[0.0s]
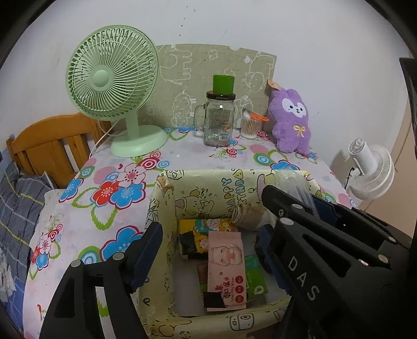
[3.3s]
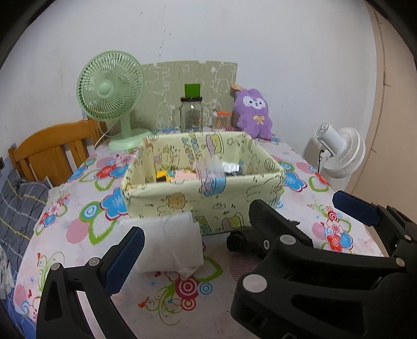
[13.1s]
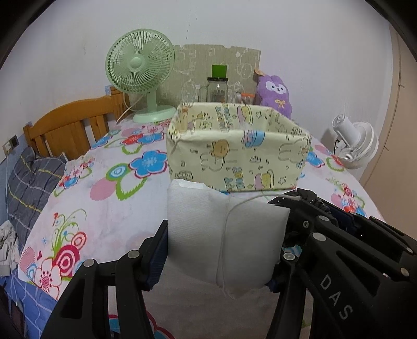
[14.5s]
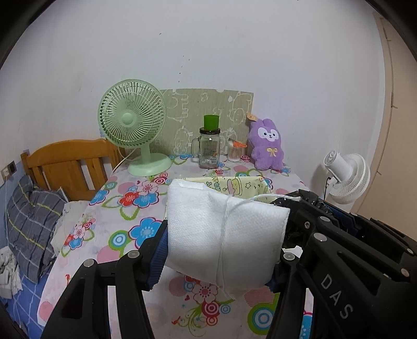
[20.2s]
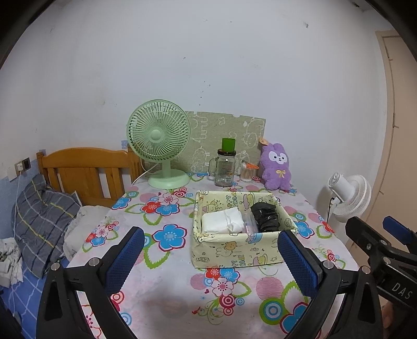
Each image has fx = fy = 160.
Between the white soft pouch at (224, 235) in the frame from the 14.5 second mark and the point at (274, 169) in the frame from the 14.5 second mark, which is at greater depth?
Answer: The point at (274, 169) in the frame from the 14.5 second mark
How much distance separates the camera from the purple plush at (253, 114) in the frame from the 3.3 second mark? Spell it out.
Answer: Fifty-one centimetres
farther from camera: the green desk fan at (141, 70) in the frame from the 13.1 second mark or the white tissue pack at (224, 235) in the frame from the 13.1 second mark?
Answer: The green desk fan
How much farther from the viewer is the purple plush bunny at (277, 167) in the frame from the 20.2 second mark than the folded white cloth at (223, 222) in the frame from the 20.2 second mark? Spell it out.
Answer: Thirty centimetres
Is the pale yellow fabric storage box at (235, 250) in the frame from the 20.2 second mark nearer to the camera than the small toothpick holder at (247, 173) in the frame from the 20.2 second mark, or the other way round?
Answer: The pale yellow fabric storage box
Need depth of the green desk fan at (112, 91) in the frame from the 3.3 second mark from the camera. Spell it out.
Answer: Thirty-two centimetres
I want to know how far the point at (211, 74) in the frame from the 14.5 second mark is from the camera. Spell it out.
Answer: Fifty-two centimetres
